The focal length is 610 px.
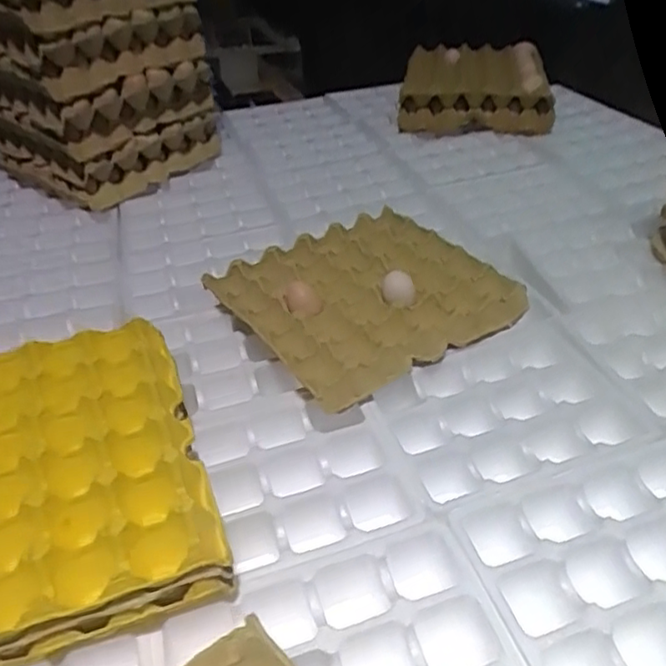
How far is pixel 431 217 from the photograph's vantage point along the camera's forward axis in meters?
0.941

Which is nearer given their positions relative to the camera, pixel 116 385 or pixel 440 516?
pixel 440 516

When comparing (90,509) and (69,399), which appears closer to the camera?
(90,509)

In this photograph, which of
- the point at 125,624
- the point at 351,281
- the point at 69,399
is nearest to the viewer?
the point at 125,624

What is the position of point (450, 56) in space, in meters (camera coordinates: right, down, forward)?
(0.263, -0.619, 1.359)

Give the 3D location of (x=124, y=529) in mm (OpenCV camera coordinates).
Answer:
(-150, 142, 440)

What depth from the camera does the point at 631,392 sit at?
624 millimetres

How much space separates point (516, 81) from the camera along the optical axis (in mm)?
1194

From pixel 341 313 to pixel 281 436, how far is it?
163 millimetres

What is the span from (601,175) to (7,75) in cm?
112.7

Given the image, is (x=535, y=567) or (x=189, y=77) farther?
(x=189, y=77)

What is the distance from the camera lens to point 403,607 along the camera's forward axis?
451mm

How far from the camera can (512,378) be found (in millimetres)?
649

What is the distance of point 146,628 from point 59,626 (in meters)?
0.063

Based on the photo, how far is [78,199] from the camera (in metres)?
1.088

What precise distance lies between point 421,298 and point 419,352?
77 millimetres

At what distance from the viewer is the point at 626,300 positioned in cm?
76.5

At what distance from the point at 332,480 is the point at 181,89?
87.8 cm

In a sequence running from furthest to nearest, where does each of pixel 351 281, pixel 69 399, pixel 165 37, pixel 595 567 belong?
pixel 165 37 > pixel 351 281 > pixel 69 399 > pixel 595 567

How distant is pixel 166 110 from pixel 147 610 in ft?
3.143

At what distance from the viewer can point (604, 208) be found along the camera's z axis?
3.123 ft

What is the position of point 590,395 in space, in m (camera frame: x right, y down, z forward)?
(0.265, 0.064, 0.623)

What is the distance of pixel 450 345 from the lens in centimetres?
67.4
